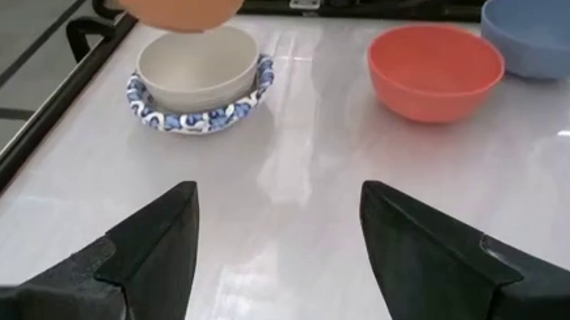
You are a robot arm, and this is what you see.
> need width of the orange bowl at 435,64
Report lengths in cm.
The orange bowl at 435,64: about 15.7 centimetres.
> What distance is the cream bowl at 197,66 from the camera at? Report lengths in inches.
Approximately 25.0 inches.
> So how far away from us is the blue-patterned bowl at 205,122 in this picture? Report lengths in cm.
Estimated at 52.8 centimetres.
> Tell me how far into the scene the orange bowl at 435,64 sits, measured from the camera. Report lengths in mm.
The camera is 603 millimetres from the orange bowl at 435,64.
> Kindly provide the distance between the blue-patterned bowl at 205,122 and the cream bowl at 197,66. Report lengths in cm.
About 14.0 centimetres, straight-line.
